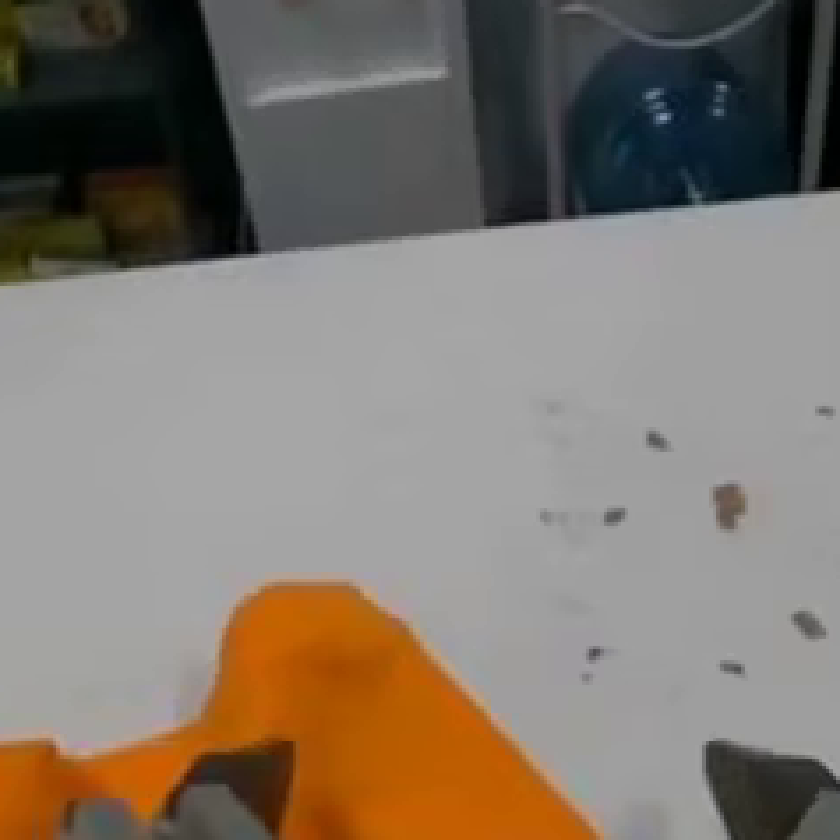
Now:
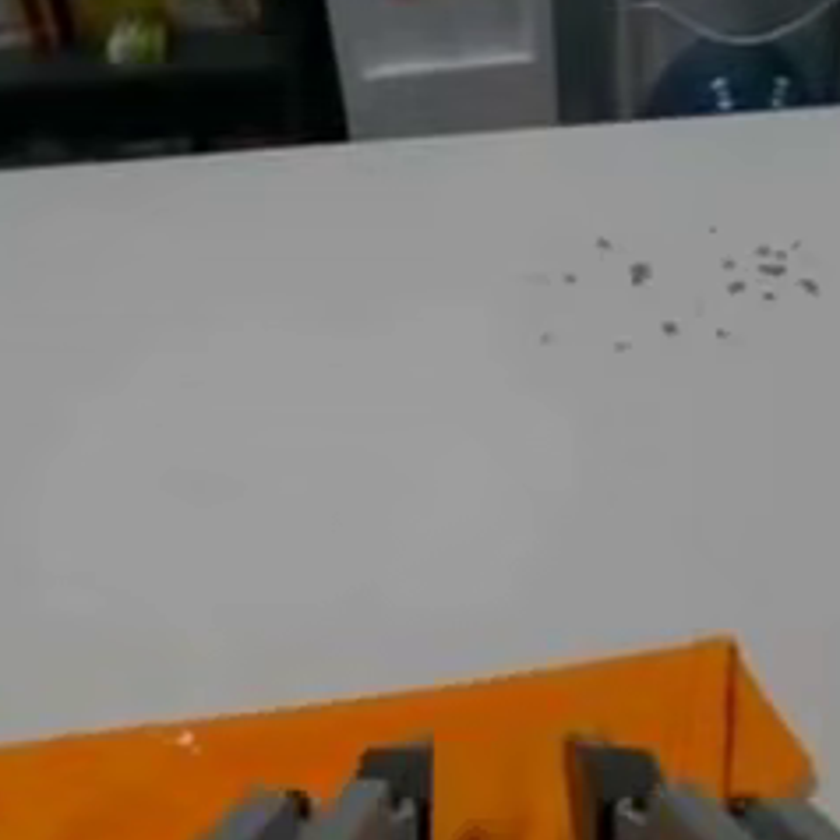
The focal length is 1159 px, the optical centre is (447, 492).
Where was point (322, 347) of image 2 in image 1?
[200, 695]
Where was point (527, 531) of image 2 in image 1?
out of view
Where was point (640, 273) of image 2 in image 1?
[734, 513]
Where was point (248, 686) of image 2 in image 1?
out of view
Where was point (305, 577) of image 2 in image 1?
out of view
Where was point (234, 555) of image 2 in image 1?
out of view
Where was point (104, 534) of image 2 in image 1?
out of view
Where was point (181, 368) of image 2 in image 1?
out of view
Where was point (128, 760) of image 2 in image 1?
out of view
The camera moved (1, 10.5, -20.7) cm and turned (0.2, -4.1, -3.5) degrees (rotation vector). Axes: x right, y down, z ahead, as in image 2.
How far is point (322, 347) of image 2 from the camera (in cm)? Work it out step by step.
Same point in image 1: (200, 695)
Lens distortion: small
With the camera's turn undone = (200, 695) rotated by (-0.2, 4.1, 3.5) degrees = (274, 684)
Disparity in y = 684 - 347 = 337 px
Pixels from centre = 684 - 492 = 192 px
Depth = (focal length * move down - pixels from centre * move ahead) / disparity = (1159 * 10.5 - 192 * (-20.7)) / 337 = (12169.5 - (-3974.4)) / 337 = 16143.9 / 337 = 47.9 cm
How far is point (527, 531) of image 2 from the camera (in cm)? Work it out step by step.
Same point in image 1: out of view, so can't triangulate
Depth by eye: about 38.2 cm
